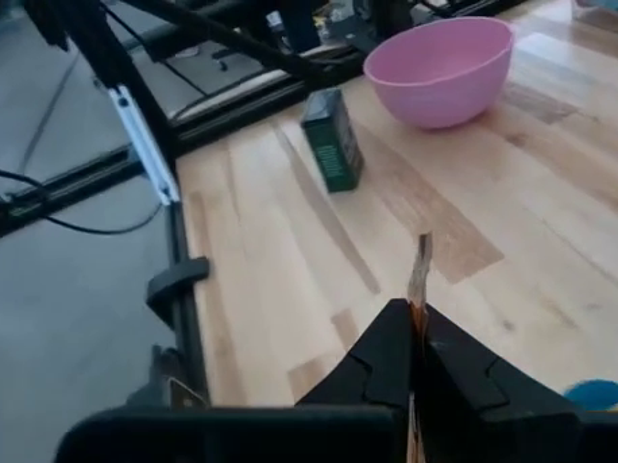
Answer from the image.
**Question:** If the robot kept only the left half of the image, would the pink bowl at x=460, y=56 still be visible?
**Answer:** no

**Question:** If the image centre were the origin and the x-axis pointed right, would the pink bowl at x=460, y=56's x value be positive or negative?
**Answer:** positive

